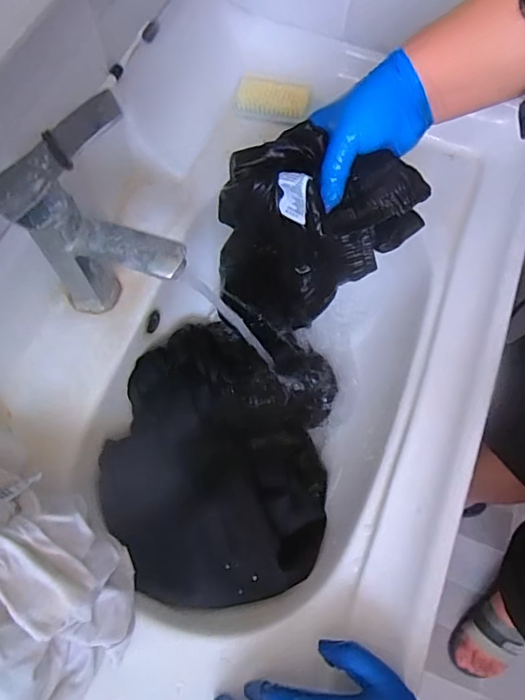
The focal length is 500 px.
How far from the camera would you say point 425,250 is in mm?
628

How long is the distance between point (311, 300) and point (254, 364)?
118 mm

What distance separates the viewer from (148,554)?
475 millimetres

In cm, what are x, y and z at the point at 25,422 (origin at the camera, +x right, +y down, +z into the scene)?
(-23.7, 7.3, 50.2)

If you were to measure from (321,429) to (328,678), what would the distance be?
258 mm

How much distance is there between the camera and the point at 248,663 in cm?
44.3

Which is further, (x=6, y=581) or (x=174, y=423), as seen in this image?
(x=174, y=423)

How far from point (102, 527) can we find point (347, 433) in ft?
0.945

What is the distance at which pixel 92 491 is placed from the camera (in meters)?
0.476

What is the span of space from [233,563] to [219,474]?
9.9 cm

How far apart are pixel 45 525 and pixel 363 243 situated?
1.208 feet

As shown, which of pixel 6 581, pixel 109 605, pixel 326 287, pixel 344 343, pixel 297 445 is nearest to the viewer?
pixel 6 581

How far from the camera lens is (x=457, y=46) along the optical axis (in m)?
0.384

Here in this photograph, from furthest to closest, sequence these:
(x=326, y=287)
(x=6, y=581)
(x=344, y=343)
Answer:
(x=344, y=343), (x=326, y=287), (x=6, y=581)

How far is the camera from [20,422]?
500 mm

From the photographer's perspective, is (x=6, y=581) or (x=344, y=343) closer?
(x=6, y=581)

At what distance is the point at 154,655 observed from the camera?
1.418 ft

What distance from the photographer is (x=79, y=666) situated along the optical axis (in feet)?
1.359

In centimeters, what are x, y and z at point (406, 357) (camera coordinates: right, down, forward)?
(17.8, 0.9, 62.0)

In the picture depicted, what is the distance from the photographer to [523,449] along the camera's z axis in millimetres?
786

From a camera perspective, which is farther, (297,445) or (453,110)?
(297,445)

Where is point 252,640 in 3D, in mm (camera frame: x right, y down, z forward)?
(-9, 260, 448)

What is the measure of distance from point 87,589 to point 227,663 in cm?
14.9
